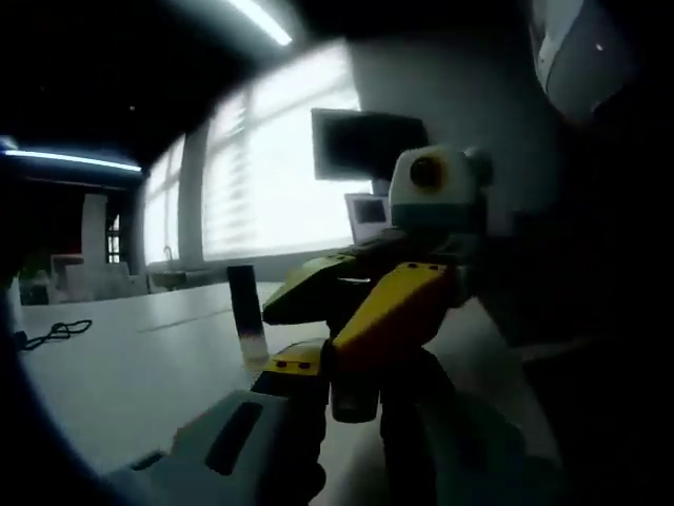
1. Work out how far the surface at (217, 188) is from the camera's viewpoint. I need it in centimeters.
186.7 cm
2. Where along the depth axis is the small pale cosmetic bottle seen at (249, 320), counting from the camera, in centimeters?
24.0 cm
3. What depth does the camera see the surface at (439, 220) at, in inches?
6.0 in
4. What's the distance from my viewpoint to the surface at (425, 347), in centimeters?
23.6 cm
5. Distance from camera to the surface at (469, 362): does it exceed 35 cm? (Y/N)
N
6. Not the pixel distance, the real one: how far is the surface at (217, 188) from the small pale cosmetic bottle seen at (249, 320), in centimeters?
207.1 cm
